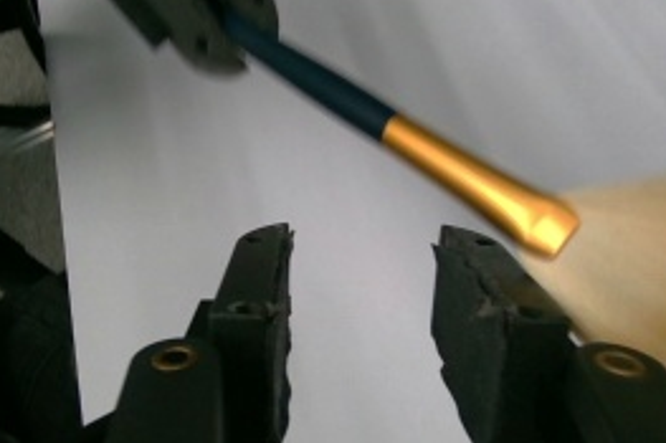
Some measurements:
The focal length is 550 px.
Please estimate the real-world length of the gold ferrule at <527, 213>, taking its longest visible dimension.
Answer:
Approximately 33 mm.
